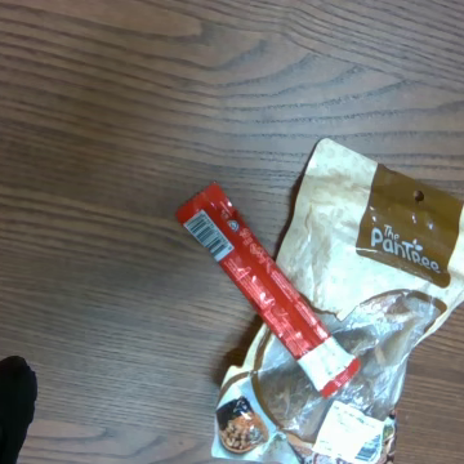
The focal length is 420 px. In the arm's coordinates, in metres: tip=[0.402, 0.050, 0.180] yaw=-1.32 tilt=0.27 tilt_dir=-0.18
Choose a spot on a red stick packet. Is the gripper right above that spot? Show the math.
Red stick packet: at (208, 217)
Spot straight below the gripper: (218, 227)
Error right in the image ≈ -0.007 m
Error up in the image ≈ 0.007 m
Image right, in the arm's axes = (cos(yaw), sin(yaw)) = (cos(-1.32), sin(-1.32)) = (0.248, -0.969)
Image up, in the arm's axes = (-sin(yaw), cos(yaw)) = (0.969, 0.248)
Move = error right × image right + error up × image up = -0.007 × (0.248, -0.969) + 0.007 × (0.969, 0.248) = (0.005, 0.009) m
New position = tip + move = (0.402, 0.050) + (0.005, 0.009) = (0.407, 0.059) m
Length of the move = √(0.005² + 0.009²) = 0.010 m
Lined up (within 0.02 m)? 0.010 < 0.02, so yes
